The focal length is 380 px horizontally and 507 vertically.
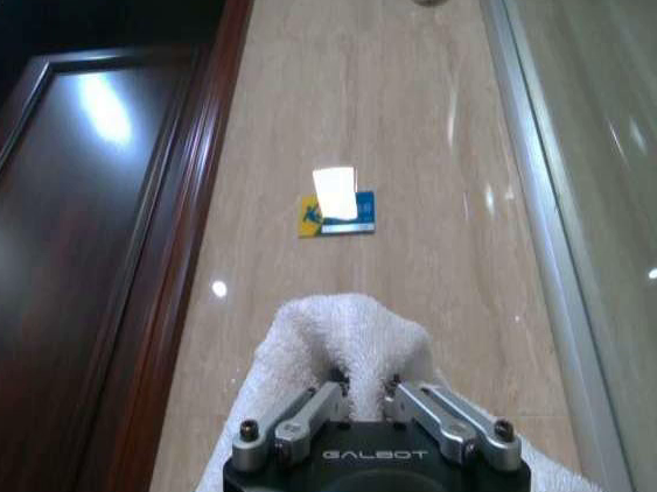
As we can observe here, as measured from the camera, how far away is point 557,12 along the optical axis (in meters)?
0.706

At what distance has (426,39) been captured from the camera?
29.60 inches

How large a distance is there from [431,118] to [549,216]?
23.7 centimetres

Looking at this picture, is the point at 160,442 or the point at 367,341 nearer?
the point at 367,341

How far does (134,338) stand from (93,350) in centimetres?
7.3

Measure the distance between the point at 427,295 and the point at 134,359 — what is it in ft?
1.591

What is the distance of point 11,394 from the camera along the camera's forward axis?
65.2cm

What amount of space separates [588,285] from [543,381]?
10.5 centimetres

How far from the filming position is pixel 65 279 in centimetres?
74.3

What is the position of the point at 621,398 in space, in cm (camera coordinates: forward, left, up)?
(39.3, -31.6, -12.3)

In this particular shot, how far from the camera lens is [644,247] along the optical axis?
1.590 feet

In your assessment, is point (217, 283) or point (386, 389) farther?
point (217, 283)

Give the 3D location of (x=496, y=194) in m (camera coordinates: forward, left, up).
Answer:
(0.569, -0.256, 0.059)

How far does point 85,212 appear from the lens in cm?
81.5

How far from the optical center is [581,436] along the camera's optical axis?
1.312ft

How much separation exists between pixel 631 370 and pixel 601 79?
15.51 inches

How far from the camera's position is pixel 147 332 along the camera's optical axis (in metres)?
0.535

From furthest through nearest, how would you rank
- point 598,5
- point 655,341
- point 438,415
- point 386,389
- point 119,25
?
point 119,25 → point 598,5 → point 655,341 → point 386,389 → point 438,415

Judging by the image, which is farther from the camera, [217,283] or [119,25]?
[119,25]

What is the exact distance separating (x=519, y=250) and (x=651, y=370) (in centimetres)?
17.9

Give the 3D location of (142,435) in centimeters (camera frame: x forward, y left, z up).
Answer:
(46.5, 22.6, -17.3)

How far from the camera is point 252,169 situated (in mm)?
663

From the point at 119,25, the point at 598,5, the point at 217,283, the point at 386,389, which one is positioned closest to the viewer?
the point at 386,389
